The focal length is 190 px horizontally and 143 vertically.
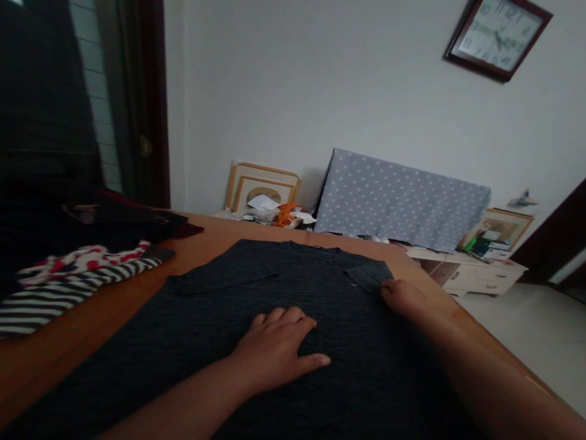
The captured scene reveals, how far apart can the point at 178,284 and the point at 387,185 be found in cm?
128.9

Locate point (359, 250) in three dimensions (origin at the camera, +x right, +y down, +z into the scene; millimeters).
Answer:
(256, 157, 709)

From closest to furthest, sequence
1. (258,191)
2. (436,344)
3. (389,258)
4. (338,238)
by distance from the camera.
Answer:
1. (436,344)
2. (389,258)
3. (338,238)
4. (258,191)

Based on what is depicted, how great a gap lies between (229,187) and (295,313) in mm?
1482

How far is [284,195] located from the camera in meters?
1.550

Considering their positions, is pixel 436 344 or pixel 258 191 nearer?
pixel 436 344

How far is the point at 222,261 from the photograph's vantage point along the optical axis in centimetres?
54.9

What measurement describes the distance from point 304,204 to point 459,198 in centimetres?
118.5

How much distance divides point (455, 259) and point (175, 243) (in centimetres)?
189.7

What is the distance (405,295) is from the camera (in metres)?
0.358

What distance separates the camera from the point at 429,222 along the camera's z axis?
54.45 inches

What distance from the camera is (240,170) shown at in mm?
1550

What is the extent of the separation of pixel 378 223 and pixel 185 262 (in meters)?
1.266

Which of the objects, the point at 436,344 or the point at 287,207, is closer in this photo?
the point at 436,344

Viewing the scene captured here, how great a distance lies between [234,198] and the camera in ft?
5.309

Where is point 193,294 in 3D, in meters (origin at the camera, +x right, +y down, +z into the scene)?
(-0.190, 0.195, 0.426)

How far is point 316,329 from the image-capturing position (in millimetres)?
352

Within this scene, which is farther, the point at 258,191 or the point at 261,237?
the point at 258,191

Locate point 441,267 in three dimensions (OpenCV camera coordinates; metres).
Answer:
(1.249, 0.528, 1.412)

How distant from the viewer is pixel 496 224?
1.616 metres

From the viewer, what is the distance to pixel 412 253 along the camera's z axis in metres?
1.423

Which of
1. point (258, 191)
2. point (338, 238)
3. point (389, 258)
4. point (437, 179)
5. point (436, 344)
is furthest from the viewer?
point (258, 191)

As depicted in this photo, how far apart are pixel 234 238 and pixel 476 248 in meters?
2.280
